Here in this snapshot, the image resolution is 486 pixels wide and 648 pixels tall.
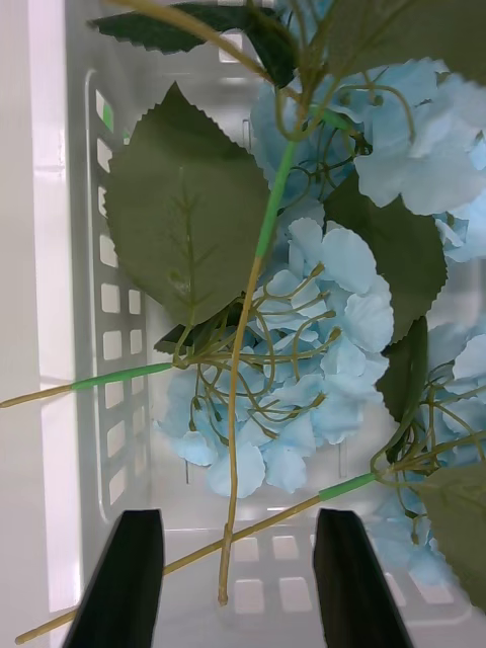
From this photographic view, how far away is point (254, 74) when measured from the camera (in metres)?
0.265

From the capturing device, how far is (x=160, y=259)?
0.617 ft

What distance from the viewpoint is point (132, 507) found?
9.15 inches

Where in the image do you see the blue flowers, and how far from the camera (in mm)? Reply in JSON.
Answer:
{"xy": [335, 294], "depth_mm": 213}

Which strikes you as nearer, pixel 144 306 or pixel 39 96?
pixel 39 96

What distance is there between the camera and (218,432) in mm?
248

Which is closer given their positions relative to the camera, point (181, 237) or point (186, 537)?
point (181, 237)

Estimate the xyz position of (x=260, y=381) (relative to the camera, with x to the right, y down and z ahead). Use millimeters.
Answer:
(12, 35, 245)

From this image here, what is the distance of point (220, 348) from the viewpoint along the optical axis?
0.214m

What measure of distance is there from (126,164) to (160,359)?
0.443ft

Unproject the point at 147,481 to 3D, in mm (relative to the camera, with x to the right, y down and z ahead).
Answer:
(-62, 104, 261)

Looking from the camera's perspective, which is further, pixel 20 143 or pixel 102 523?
pixel 20 143

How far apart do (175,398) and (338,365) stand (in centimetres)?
11.3

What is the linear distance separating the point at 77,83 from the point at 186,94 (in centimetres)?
10.5

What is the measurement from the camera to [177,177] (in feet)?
0.578

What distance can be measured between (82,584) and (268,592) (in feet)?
0.329

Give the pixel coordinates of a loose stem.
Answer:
[225, 567]

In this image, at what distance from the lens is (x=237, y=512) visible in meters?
0.272

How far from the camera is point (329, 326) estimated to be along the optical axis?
220 millimetres
